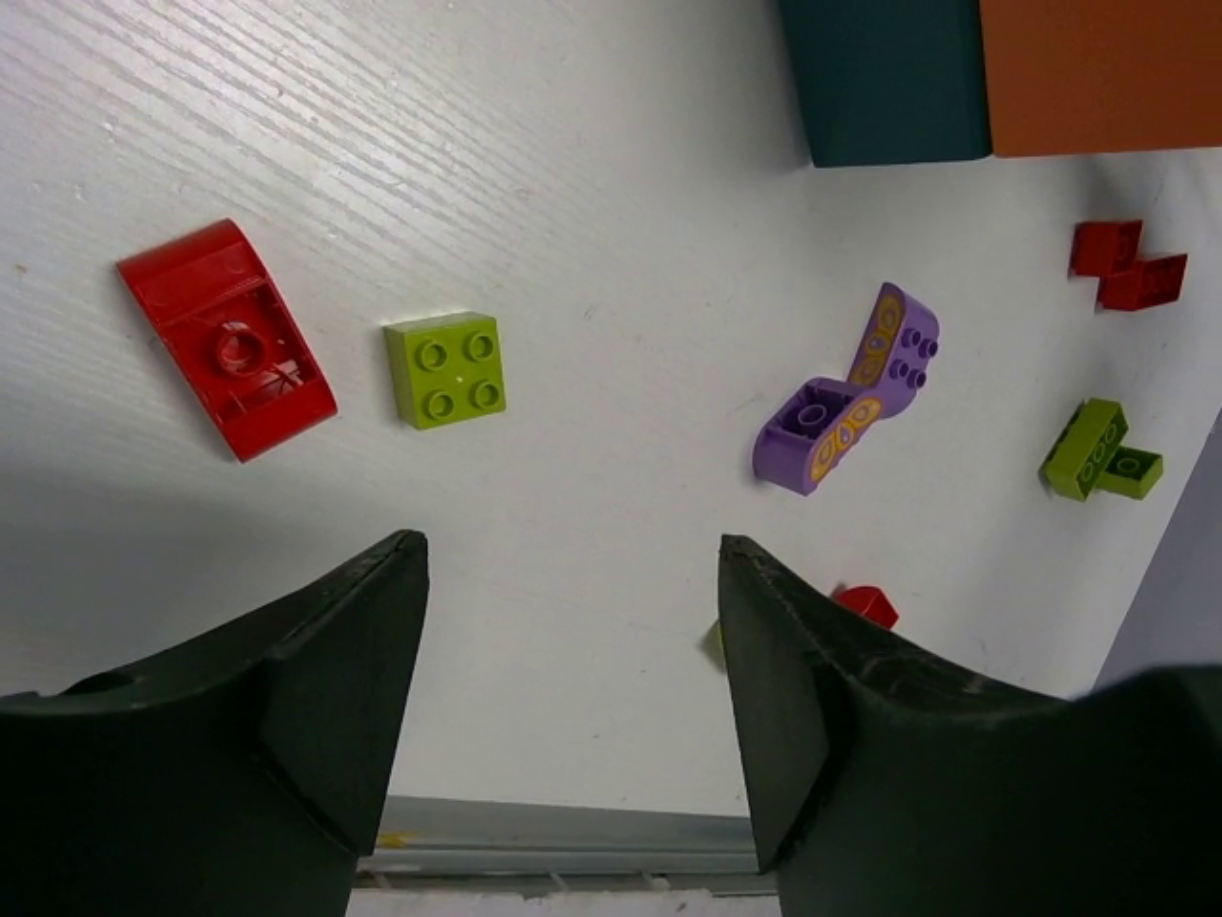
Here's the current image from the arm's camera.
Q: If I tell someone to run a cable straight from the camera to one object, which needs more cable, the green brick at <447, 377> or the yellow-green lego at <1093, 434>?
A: The yellow-green lego
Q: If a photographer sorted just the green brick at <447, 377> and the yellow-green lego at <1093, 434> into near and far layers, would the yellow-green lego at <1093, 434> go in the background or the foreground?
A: The background
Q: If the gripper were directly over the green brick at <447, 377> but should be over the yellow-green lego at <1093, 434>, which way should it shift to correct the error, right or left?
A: Right
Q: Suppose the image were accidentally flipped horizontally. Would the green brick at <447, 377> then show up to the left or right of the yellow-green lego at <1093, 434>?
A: Right
